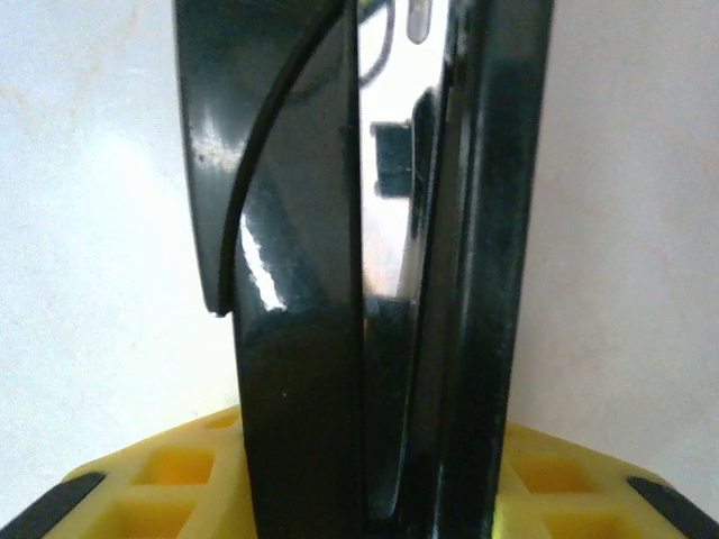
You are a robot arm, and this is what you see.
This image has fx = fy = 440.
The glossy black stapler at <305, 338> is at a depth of 6cm.
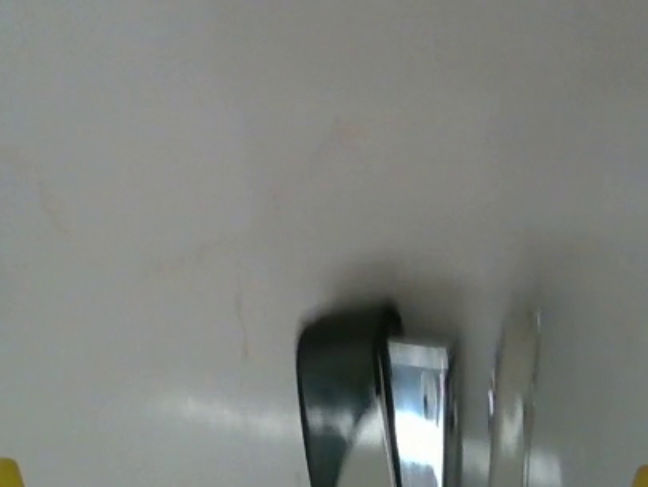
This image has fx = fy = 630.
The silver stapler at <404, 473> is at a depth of 16cm.
